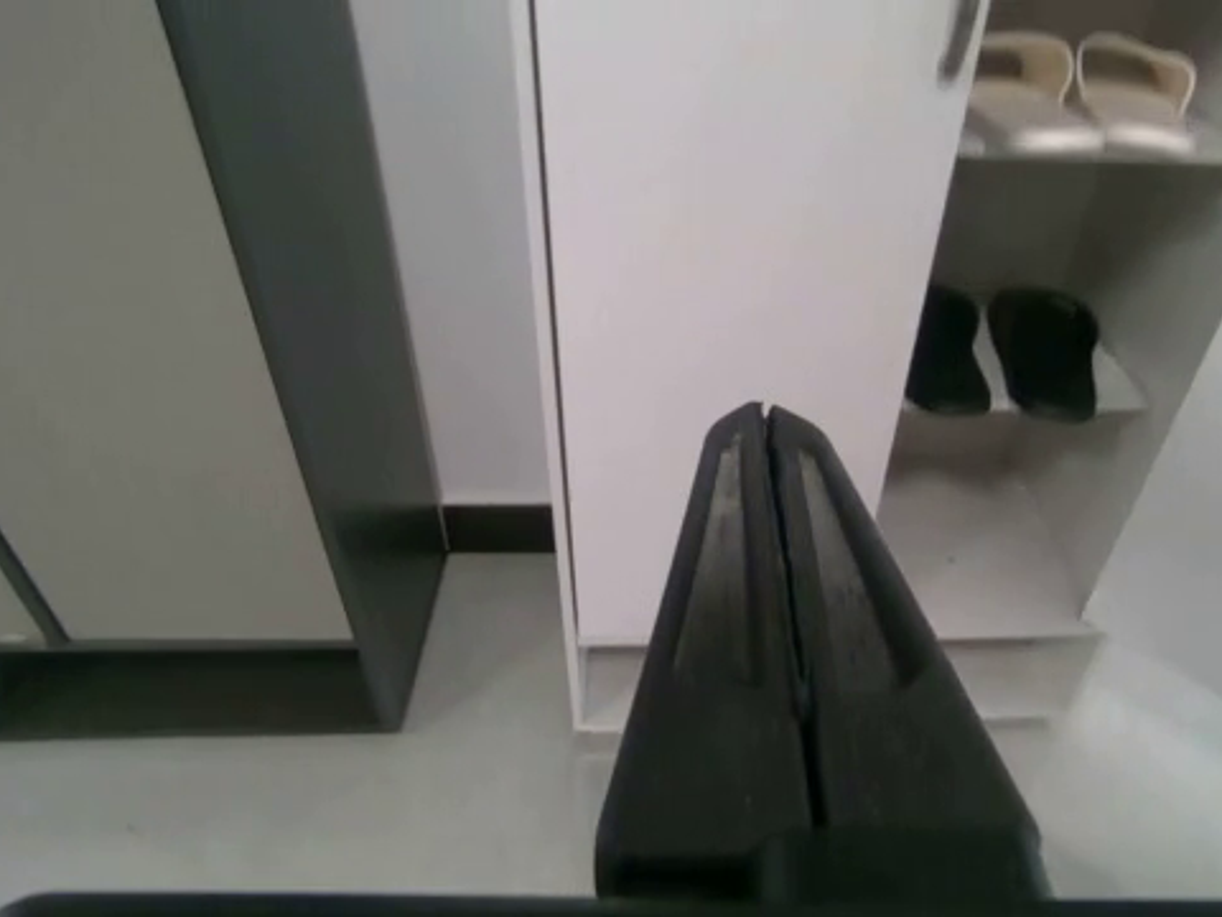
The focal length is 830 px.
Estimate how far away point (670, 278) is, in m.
0.58
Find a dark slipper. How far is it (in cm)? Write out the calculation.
Location: (1042, 322)
Opposite edges: (999, 355), (1090, 355)
Span in pixels = 1090 - 999 = 91 px
Real span ≈ 8.0 cm
Distance from the camera = focal length × real span / span in pixels = 830 × 8.0 / 91 = 73.0 cm
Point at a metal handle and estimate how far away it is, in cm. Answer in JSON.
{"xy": [958, 49], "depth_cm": 50.2}
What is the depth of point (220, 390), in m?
0.61
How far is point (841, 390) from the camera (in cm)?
63.6
